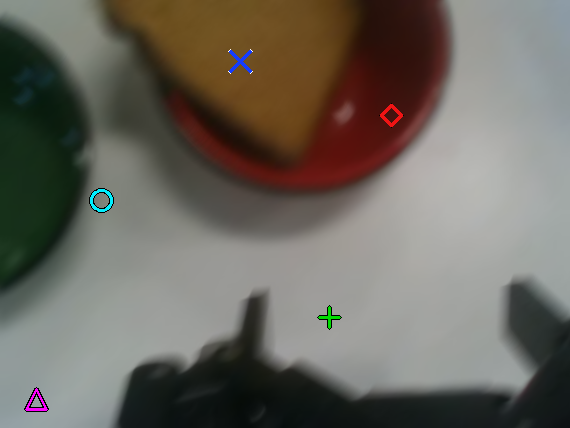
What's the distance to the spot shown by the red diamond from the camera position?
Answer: About 311 millimeters
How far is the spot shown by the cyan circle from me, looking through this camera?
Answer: About 333 millimeters
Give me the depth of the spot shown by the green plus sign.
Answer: About 316 millimeters
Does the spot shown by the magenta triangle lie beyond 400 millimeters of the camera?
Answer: No
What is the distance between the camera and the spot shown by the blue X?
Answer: About 279 millimeters
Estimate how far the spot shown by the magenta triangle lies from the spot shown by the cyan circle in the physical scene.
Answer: About 121 millimeters
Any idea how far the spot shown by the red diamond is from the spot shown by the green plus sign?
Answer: About 123 millimeters
